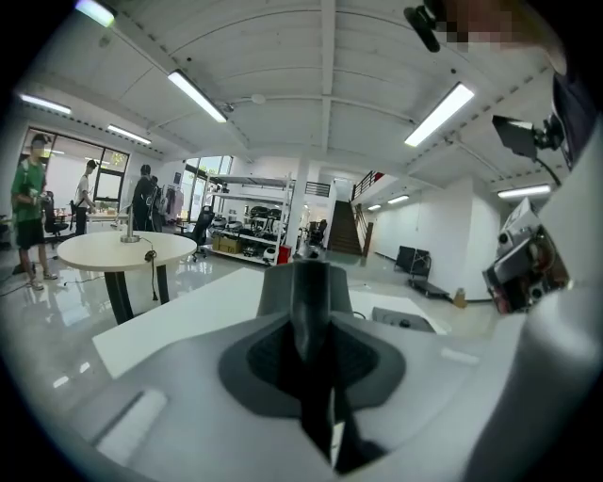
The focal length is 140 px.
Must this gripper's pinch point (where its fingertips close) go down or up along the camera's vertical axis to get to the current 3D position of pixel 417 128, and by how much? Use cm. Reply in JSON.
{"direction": "up", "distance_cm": 143.0}

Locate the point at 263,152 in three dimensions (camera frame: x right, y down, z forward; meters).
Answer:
(-1.029, -2.173, 3.032)

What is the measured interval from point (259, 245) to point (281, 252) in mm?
613

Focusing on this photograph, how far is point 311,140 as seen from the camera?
2.681 m

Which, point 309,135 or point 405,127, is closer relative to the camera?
point 405,127

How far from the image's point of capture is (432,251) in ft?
9.743

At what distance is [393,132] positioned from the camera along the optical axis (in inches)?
72.29

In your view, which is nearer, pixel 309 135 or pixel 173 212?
pixel 309 135

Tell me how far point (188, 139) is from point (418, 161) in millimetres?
5391

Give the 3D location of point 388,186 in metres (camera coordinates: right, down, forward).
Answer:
(2.503, -1.669, 3.812)

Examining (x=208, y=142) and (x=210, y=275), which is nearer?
(x=210, y=275)

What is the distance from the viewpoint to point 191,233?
2.298 m

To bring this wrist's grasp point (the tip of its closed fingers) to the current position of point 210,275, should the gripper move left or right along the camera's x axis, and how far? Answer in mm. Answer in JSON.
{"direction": "left", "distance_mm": 1589}

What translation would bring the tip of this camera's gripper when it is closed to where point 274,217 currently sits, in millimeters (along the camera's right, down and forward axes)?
(-605, -509, 2548)

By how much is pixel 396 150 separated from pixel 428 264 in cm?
289.5

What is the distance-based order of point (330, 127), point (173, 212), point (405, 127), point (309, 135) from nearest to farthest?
point (405, 127) < point (330, 127) < point (309, 135) < point (173, 212)

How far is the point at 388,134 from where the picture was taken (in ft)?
6.314

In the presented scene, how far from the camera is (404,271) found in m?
3.656

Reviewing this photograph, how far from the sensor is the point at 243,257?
8.955 feet

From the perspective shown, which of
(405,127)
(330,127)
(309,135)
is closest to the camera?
(405,127)

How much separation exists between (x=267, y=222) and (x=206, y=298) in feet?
7.784

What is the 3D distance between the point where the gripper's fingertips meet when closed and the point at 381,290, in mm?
3059

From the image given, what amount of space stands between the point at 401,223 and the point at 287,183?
13.968 ft

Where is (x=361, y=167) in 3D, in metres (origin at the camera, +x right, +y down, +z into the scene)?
(1.259, -1.706, 2.910)

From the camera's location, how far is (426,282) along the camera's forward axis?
2875 millimetres

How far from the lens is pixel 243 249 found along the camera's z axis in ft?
9.568

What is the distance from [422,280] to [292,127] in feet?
15.340
